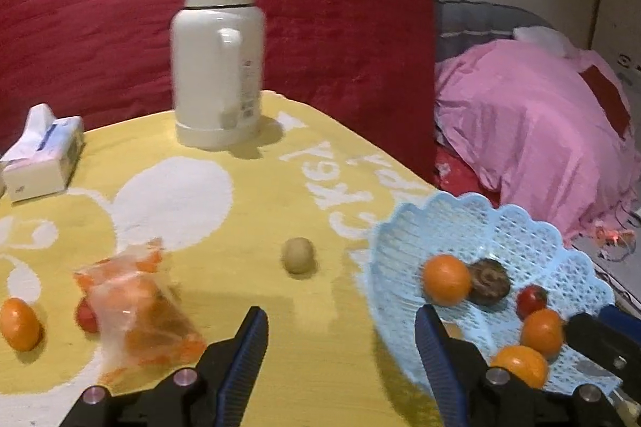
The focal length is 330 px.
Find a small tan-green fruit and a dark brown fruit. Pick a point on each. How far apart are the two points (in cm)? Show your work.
Small tan-green fruit: pixel (298, 255), depth ≈ 25.1 cm
Dark brown fruit: pixel (488, 282), depth ≈ 24.3 cm
Difference in the image plane ≈ 15.2 cm
Depth difference = 25.1 - 24.3 = 0.8 cm
Distance = √(difference in the image plane² + depth difference²) = √(15.2² + 0.8²) = 15.2 cm
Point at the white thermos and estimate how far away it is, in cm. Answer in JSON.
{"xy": [219, 57], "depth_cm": 31.8}
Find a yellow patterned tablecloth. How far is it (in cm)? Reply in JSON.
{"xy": [291, 357], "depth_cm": 20.3}
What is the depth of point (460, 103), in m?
1.224
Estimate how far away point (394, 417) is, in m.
0.177
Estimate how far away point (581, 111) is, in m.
0.928
